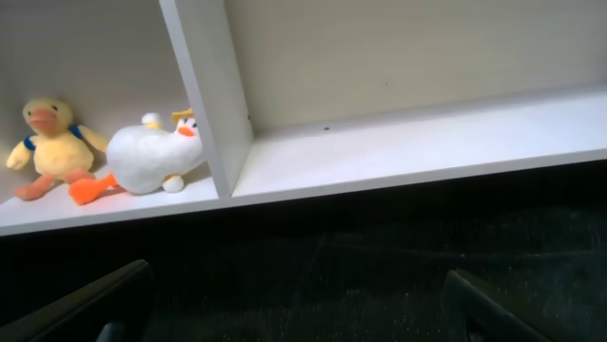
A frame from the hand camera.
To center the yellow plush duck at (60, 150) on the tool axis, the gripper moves 0.319 metres left and 0.089 metres down.
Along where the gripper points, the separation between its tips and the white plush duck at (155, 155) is 0.222 metres.
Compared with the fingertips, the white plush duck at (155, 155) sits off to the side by 0.160 metres left.
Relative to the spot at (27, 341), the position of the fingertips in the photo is higher.
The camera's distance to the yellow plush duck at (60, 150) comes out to 0.399 metres.
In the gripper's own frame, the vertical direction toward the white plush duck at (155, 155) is down.
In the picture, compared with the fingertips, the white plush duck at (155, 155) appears higher.
